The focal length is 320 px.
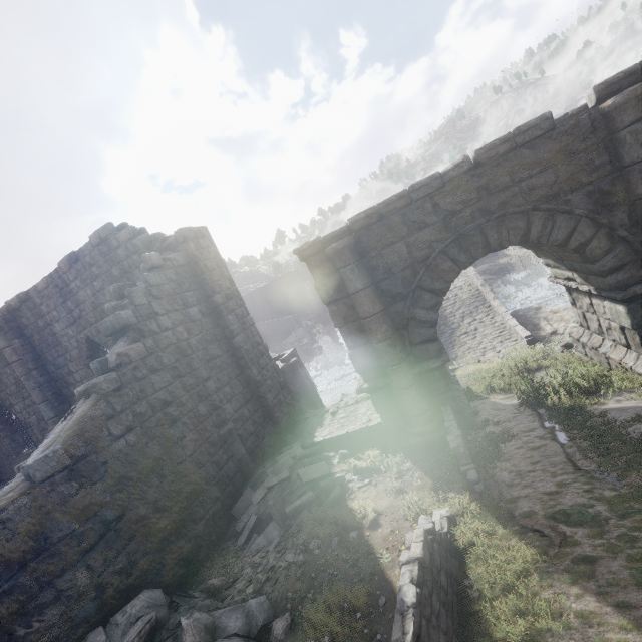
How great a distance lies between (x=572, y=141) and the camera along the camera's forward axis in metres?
6.01

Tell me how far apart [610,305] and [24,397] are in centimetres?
2158

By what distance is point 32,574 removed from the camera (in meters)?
4.55

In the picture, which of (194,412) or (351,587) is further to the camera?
(194,412)

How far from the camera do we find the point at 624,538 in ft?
11.7

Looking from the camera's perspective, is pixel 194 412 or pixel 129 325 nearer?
pixel 129 325

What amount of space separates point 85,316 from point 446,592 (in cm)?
1360

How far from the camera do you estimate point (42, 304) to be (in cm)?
1259

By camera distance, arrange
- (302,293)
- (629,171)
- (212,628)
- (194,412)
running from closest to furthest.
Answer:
(212,628) → (629,171) → (194,412) → (302,293)

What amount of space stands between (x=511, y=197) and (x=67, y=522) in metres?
9.83

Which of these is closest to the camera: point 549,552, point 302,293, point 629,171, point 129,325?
point 549,552

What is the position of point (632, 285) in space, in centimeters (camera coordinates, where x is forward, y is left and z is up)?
(634, -615, 70)

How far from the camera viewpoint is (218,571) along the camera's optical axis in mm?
6195

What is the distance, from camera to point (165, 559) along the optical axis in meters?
6.07

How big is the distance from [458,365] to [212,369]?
11.4 m

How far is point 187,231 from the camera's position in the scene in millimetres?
9711

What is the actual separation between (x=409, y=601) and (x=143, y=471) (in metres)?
5.58

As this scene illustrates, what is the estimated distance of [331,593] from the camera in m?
4.57

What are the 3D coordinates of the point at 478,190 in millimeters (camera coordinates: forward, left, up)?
(6527, -3213, 2662)

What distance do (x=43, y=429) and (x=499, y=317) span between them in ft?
75.1

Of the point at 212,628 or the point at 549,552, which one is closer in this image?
the point at 549,552

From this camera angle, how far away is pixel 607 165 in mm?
5992

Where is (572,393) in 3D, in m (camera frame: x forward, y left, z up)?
(6.89, -5.40, -1.56)
